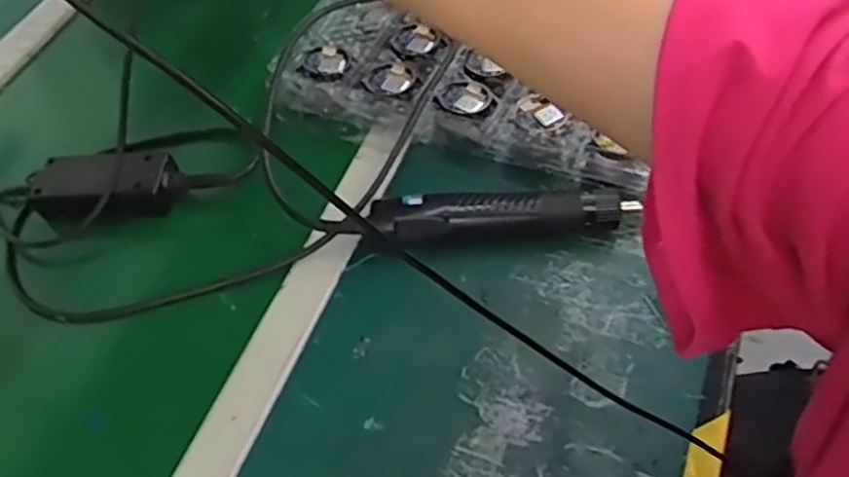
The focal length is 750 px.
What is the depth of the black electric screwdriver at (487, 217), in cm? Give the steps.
Opposite edges: (367, 220), (643, 208)
Actual size parallel to the image plane ≈ 22.0 cm
Size in the image = √((643 − 367)² + (220 − 208)²) = 276 px
Distance = focal length × actual size / size in the image = 750 × 22.0 / 276 = 59.8 cm
